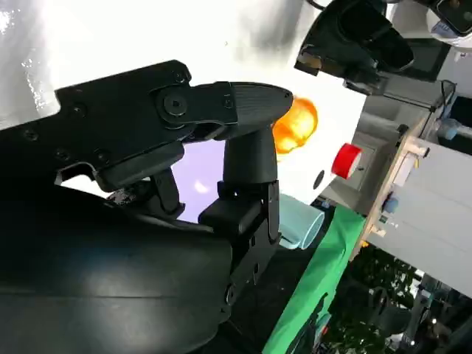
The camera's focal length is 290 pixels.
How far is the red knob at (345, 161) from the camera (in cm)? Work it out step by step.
Actual size: about 9.8 cm
Edges: (338, 176), (354, 145)
Apparent size = sqrt((354 - 338)^2 + (176 - 145)^2) = 35 px
Depth = focal length * actual size / apparent size = 290 * 9.8 / 35 = 81.2 cm
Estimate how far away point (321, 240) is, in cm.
109.5
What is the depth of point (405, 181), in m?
2.242
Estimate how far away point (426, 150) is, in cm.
203.1
